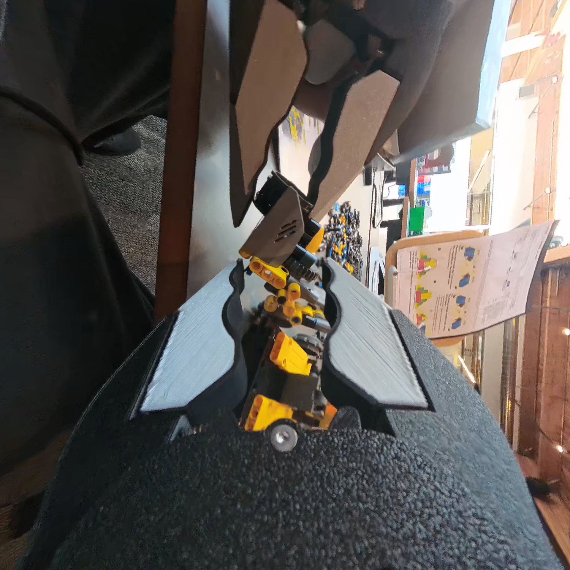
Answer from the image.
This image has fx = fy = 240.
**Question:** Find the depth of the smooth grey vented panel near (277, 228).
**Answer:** 12.8 centimetres

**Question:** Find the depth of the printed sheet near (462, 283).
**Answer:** 61.1 centimetres

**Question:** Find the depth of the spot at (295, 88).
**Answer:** 11.5 centimetres

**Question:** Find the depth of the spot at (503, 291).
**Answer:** 65.1 centimetres

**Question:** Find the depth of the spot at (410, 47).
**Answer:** 11.4 centimetres

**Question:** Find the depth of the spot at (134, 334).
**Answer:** 21.5 centimetres

